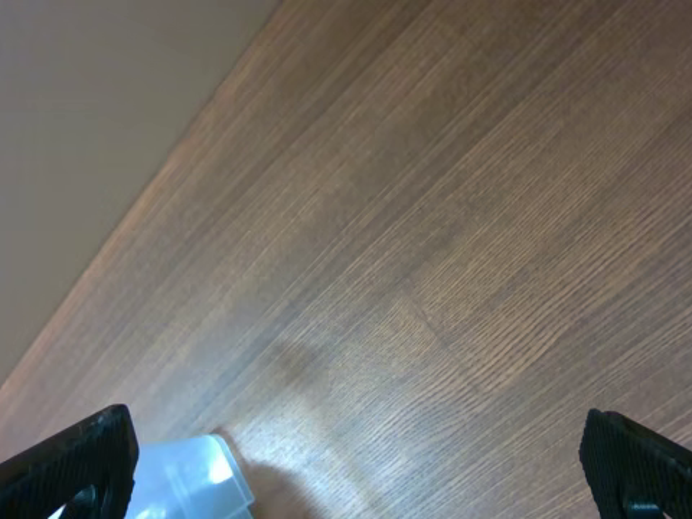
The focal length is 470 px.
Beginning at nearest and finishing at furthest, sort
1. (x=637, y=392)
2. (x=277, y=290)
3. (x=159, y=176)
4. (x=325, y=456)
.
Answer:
(x=637, y=392)
(x=325, y=456)
(x=277, y=290)
(x=159, y=176)

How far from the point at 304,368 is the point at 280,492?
0.103 m

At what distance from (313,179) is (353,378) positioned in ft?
0.564

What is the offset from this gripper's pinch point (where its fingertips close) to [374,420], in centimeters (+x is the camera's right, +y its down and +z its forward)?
(1.7, 8.8, 26.0)

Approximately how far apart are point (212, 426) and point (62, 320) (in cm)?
25.1

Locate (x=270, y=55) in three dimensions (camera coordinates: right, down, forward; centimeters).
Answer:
(-7.2, -19.6, 45.1)

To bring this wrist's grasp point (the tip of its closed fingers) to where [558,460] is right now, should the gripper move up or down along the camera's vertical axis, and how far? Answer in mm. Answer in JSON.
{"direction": "down", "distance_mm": 94}

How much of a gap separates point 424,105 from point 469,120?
4.0cm

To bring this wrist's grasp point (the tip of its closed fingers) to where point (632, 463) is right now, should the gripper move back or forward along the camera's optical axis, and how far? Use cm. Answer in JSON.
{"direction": "back", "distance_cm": 1.9}

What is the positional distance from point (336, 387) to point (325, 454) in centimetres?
5.4

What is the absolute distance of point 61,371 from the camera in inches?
21.31

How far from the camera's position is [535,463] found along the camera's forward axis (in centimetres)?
29.8

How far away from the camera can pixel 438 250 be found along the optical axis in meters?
0.347

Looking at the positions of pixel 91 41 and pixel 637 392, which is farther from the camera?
pixel 91 41

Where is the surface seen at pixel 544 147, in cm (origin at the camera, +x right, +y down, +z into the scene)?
(13.9, -7.8, 32.0)

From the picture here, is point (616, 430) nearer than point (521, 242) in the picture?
Yes

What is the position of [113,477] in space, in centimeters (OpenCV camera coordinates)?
(-4.3, 4.0, 8.8)

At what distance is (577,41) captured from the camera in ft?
1.042

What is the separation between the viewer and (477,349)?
32.5cm

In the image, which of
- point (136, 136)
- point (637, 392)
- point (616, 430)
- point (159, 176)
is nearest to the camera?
point (616, 430)

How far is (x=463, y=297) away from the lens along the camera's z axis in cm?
33.4

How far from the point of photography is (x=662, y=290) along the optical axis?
27.6 cm

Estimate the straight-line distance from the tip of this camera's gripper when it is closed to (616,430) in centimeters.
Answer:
4.6

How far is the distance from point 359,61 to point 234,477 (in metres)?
0.373

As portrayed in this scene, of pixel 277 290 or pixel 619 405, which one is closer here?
pixel 619 405

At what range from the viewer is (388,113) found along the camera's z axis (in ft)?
1.255

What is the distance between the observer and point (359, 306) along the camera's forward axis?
0.373 meters
